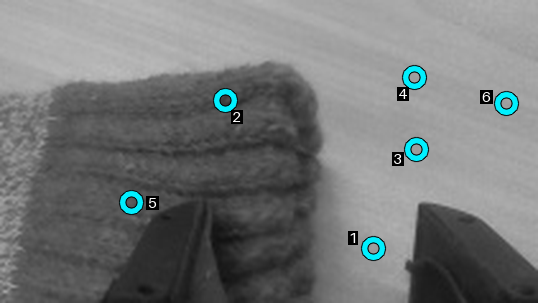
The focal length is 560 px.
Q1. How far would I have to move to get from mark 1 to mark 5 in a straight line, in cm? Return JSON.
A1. {"result_cm": 6.0}

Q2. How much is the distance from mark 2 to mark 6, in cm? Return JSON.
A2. {"result_cm": 7.8}

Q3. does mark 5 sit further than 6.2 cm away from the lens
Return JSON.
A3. {"result": true}

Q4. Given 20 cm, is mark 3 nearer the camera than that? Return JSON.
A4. {"result": true}

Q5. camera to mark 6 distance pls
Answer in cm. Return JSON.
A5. {"result_cm": 14.6}

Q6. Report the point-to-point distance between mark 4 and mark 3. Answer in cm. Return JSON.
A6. {"result_cm": 2.1}

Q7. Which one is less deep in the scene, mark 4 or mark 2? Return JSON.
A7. {"result": "mark 2"}

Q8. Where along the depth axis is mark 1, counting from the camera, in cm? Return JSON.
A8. {"result_cm": 13.6}

